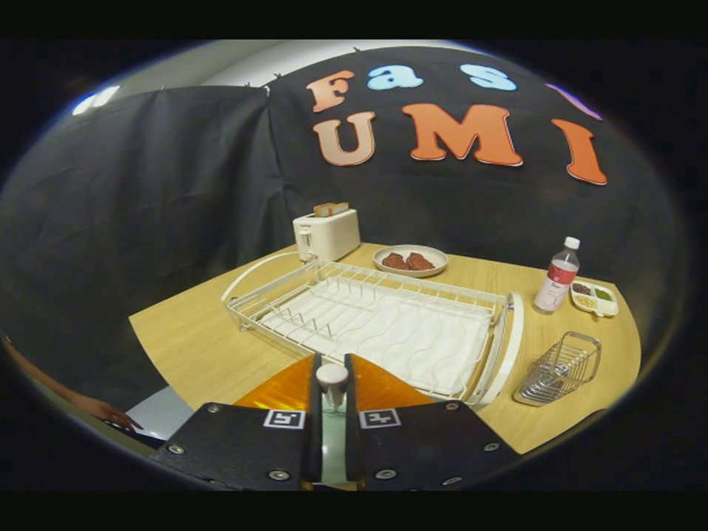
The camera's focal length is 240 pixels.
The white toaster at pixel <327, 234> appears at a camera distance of 0.646 m.
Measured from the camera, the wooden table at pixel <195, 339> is 0.375 m away.
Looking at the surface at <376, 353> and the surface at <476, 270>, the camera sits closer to the surface at <376, 353>.
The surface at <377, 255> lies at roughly 0.690 m from the camera.
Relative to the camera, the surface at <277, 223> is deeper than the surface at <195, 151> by 0.344 m.
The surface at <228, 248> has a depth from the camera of 0.997 m.
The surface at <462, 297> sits 0.482 m from the camera.
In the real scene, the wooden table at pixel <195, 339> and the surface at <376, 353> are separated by 0.344 m, point to point.
